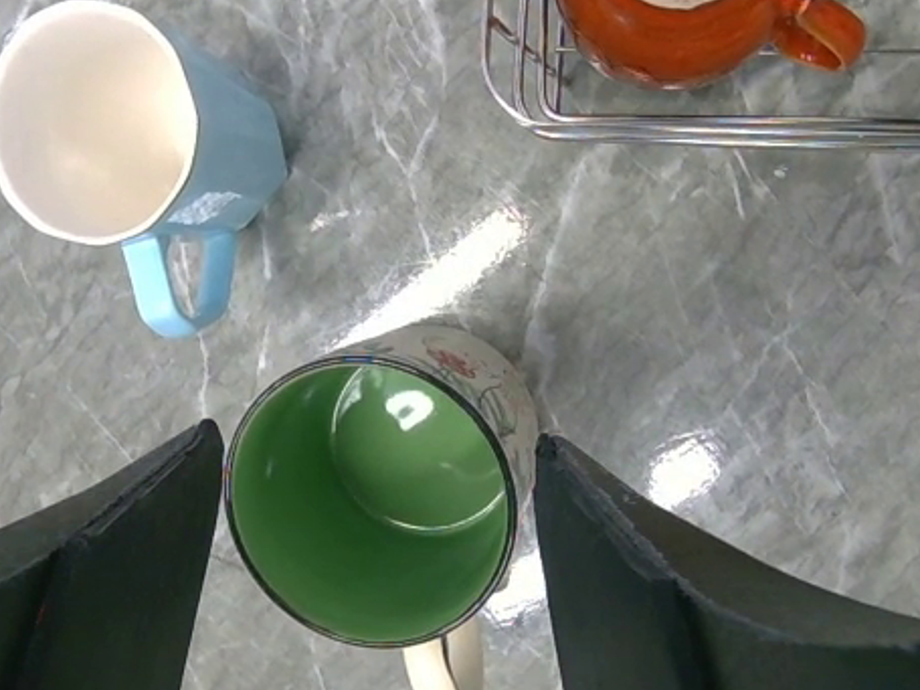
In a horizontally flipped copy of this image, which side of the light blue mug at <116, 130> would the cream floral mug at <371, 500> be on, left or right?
Left.

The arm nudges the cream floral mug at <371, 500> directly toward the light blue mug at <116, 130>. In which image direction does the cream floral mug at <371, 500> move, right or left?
Left.

